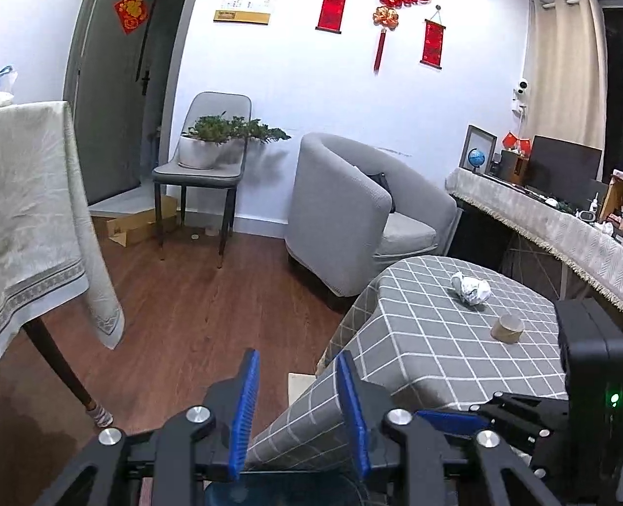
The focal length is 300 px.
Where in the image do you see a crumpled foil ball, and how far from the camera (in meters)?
(470, 289), 0.379 meters

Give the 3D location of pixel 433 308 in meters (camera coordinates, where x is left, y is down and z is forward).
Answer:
(-0.158, 0.069, 0.363)

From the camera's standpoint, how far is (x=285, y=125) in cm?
158.5

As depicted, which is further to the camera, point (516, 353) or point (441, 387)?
point (516, 353)

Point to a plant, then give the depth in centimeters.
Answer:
[203, 152], 127.0 centimeters

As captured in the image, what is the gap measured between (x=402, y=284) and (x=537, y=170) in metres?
1.77

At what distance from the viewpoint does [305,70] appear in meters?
1.46

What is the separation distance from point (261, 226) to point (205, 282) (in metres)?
0.64

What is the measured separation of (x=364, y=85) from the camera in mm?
1514

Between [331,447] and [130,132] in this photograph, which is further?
[130,132]

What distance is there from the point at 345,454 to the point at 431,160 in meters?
1.78

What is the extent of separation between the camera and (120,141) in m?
2.00

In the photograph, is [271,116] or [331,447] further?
[271,116]

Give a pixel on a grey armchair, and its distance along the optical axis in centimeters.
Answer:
(348, 221), 109.1 centimeters

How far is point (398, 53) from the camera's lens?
1.44 meters

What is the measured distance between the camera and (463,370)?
0.26m

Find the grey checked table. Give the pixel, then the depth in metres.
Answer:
[428, 344], 0.289 metres

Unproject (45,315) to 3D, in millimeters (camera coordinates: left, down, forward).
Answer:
(990, 206, 783)

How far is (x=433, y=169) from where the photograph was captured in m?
1.74

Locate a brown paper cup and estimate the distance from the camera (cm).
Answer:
[507,328], 31.4 cm

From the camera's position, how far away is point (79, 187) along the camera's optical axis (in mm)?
344

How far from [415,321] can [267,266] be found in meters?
1.20
